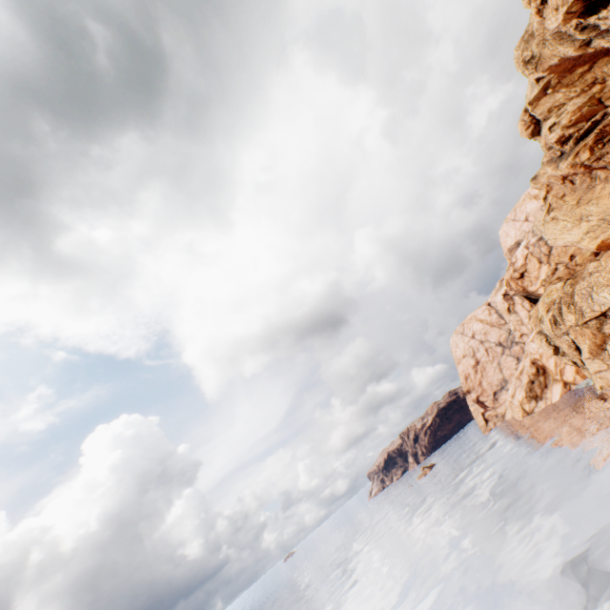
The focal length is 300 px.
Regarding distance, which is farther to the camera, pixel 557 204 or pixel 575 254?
pixel 575 254

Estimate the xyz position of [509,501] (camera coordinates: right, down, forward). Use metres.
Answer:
(24.09, 23.19, 35.94)

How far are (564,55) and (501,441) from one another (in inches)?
2542

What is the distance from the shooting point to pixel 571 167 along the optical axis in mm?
40250

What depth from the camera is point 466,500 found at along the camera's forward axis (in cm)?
4769

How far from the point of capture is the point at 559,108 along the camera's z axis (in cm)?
3606

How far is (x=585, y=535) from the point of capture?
21.8 metres

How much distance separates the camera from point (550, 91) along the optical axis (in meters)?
33.8

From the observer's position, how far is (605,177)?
133 ft

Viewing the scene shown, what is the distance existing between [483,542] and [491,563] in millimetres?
5037

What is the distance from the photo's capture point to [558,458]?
119ft

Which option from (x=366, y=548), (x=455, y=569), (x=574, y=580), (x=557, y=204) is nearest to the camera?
(x=574, y=580)

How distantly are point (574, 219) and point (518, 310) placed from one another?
107 ft

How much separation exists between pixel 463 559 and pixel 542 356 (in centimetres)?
4964

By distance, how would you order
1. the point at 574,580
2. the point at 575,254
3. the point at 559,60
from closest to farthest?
the point at 574,580 → the point at 559,60 → the point at 575,254

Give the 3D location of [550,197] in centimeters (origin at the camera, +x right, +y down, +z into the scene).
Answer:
(3890, -1700, 4834)

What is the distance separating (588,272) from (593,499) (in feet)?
126

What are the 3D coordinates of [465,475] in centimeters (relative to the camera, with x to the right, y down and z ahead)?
(3263, 3457, 6197)

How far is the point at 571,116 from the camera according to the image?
35.5 m

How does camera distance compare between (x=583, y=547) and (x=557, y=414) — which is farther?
(x=557, y=414)

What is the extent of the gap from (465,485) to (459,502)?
24.3 feet

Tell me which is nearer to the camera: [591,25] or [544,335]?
[591,25]

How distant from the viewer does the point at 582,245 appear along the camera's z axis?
47906 mm
